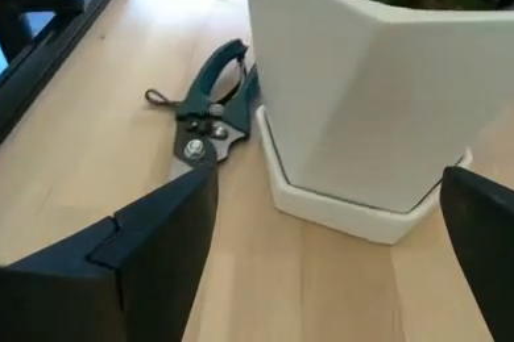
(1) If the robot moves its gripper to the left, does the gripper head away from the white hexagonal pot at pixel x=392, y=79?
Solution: yes
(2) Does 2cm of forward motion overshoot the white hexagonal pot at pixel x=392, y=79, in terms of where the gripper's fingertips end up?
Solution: no
